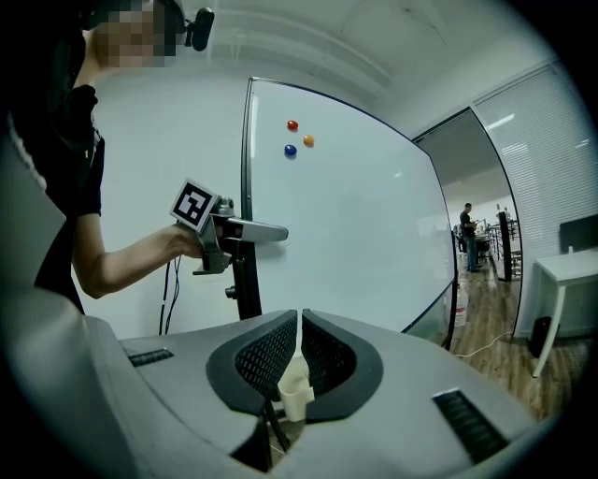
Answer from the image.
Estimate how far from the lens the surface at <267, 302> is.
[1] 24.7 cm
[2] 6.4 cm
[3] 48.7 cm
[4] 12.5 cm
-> [1]
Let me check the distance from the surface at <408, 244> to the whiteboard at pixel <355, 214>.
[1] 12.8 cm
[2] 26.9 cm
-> [2]
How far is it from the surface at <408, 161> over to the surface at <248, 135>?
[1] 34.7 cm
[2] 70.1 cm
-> [2]
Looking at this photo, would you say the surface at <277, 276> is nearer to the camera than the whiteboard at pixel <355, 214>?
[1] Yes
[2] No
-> [1]
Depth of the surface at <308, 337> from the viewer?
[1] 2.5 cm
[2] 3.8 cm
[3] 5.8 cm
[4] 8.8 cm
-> [4]
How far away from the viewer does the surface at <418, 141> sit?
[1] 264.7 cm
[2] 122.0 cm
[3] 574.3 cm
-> [2]
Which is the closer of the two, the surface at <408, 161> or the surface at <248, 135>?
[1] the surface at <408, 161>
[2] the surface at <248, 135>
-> [2]
